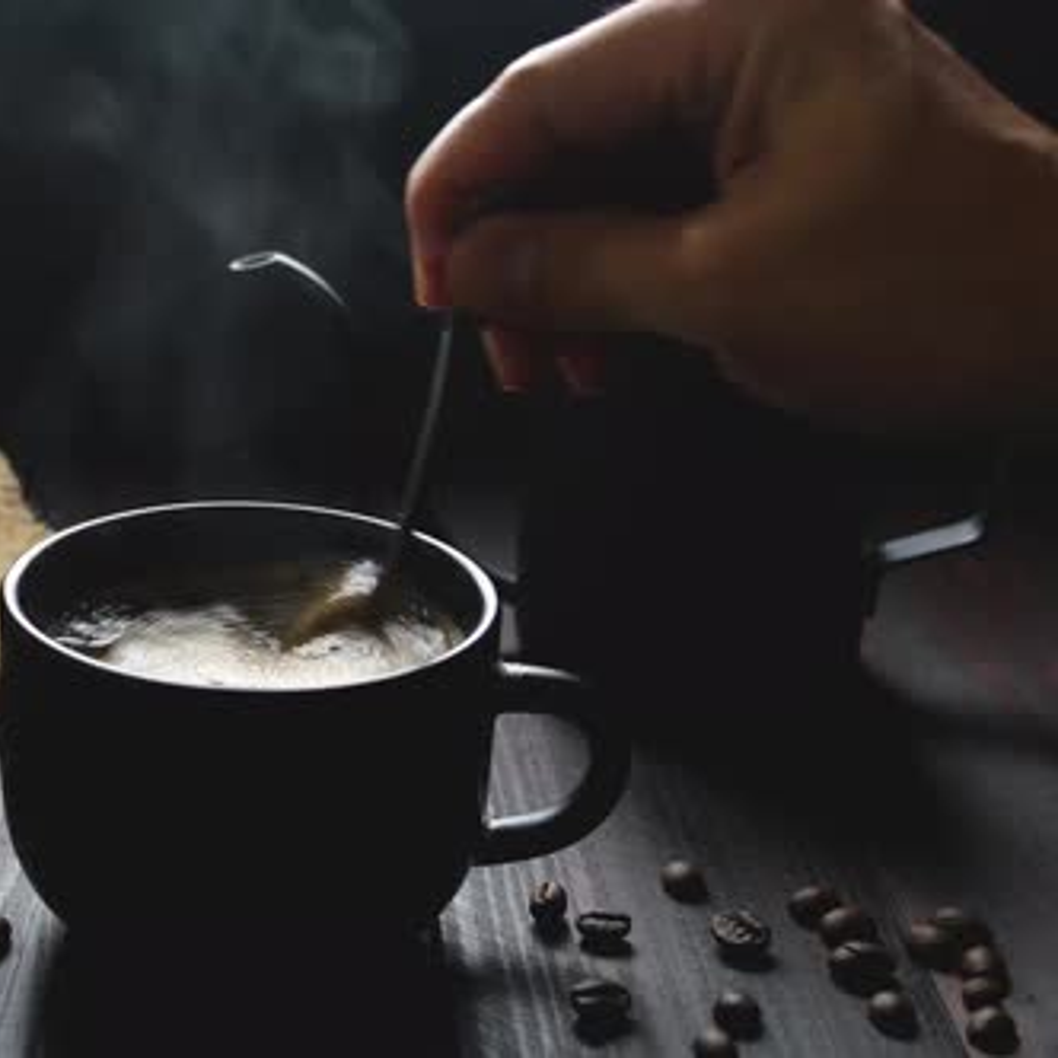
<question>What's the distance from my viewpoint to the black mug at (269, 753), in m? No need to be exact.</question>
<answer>About 0.56 m.</answer>
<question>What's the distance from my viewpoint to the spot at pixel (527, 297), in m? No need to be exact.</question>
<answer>About 0.59 m.</answer>
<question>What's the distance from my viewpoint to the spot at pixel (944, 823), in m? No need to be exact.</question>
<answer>About 0.69 m.</answer>
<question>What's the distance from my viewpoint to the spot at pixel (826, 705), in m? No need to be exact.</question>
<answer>About 0.74 m.</answer>
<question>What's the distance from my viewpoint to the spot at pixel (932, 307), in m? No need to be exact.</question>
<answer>About 0.56 m.</answer>
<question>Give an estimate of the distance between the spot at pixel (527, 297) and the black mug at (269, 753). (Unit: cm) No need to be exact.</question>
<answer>About 10 cm.</answer>
